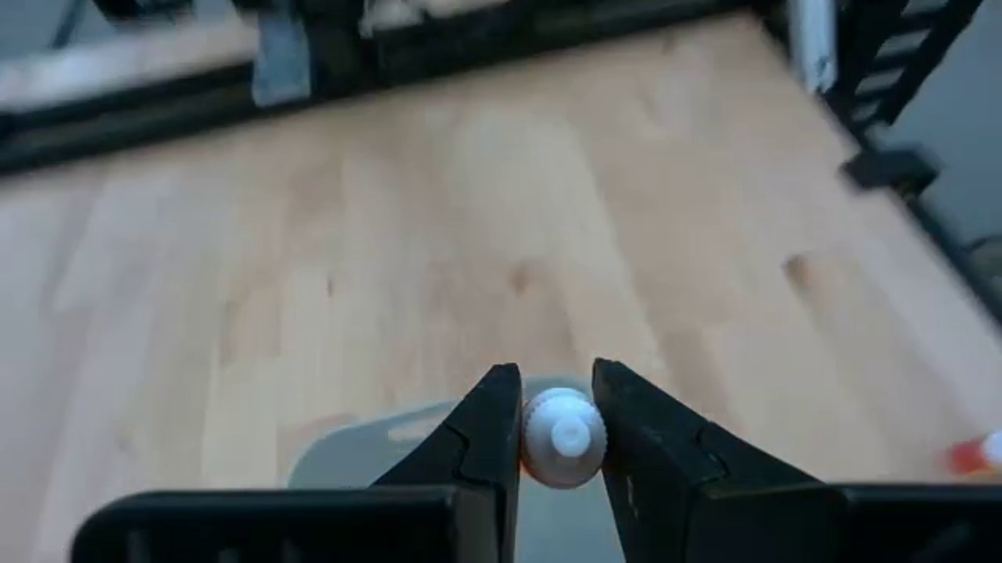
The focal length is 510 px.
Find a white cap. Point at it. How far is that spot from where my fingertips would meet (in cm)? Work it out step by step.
Where the fingertips would meet: at (552, 375), depth ~ 11.0 cm
White cap: at (561, 424), depth ~ 8.7 cm
Forward = object depth - fingertip depth = 8.7 - 11.0 = -2.3 cm
Right of the fingertips ~ 0.0 cm
Down from the fingertips ~ 0.5 cm
Distance = sqrt(forward**2 + right**2 + down**2) = sqrt((-2.3)**2 + 0.0**2 + 0.5**2) = 2.4 cm
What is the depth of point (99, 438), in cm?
32.6
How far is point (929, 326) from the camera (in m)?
0.297
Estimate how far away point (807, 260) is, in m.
0.330
